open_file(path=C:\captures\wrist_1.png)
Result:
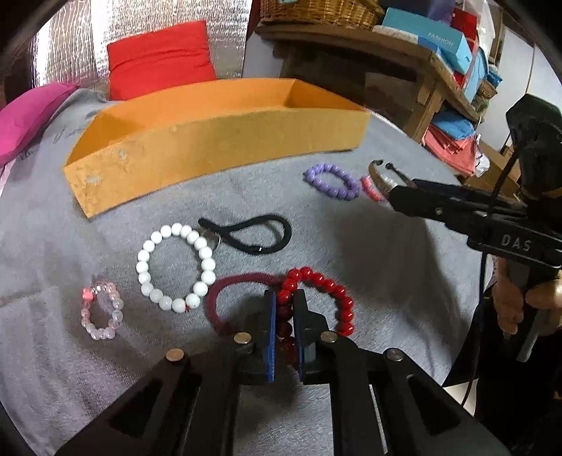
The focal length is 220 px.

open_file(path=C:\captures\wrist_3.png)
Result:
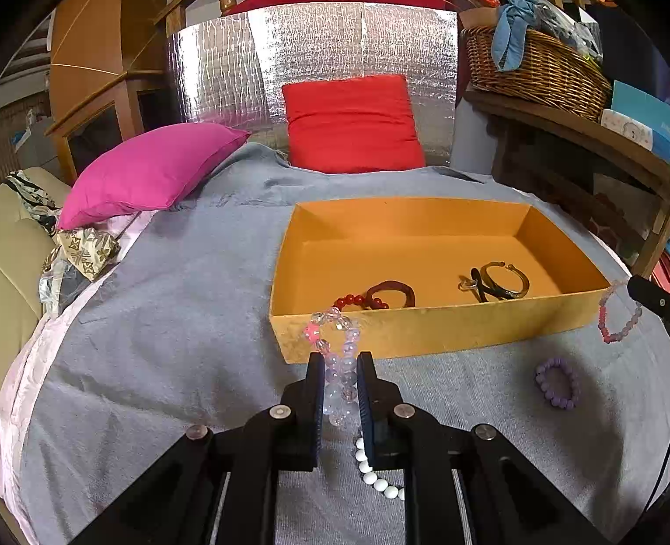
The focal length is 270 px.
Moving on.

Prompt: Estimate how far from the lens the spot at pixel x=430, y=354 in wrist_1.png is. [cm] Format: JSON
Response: {"estimate_cm": 12.0}

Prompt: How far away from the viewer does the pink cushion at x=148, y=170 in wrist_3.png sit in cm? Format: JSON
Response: {"estimate_cm": 34.4}

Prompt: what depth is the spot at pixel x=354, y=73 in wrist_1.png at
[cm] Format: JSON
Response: {"estimate_cm": 69.6}

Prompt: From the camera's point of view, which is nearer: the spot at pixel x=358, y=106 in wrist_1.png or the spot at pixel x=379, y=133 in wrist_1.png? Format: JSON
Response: {"estimate": "spot at pixel x=358, y=106 in wrist_1.png"}

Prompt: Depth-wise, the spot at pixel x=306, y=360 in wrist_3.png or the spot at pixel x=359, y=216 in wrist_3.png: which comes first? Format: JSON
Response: {"estimate": "spot at pixel x=306, y=360 in wrist_3.png"}

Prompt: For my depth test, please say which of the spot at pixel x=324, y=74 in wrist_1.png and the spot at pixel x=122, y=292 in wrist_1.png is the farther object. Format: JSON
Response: {"estimate": "spot at pixel x=324, y=74 in wrist_1.png"}

